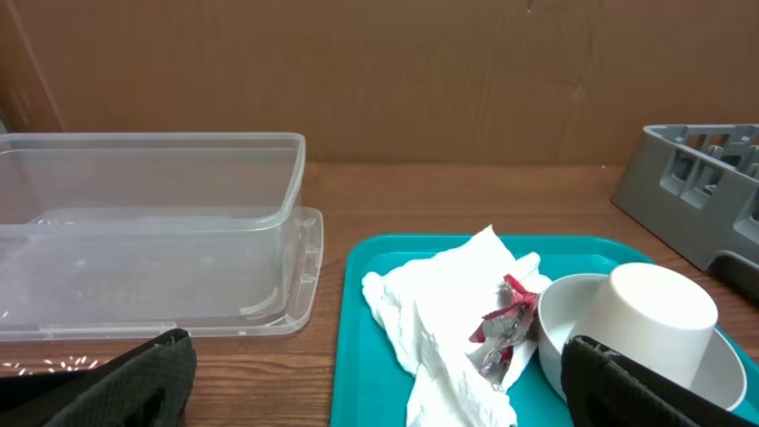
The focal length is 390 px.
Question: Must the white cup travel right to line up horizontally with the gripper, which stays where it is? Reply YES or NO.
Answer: NO.

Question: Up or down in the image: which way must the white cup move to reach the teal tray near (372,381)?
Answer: Down.

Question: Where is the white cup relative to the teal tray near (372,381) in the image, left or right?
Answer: Right.

